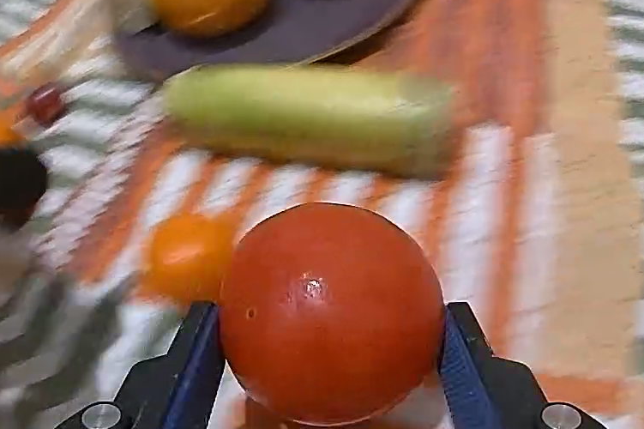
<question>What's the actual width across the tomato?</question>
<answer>4.6 cm</answer>
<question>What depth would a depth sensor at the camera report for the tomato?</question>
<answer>9.6 cm</answer>
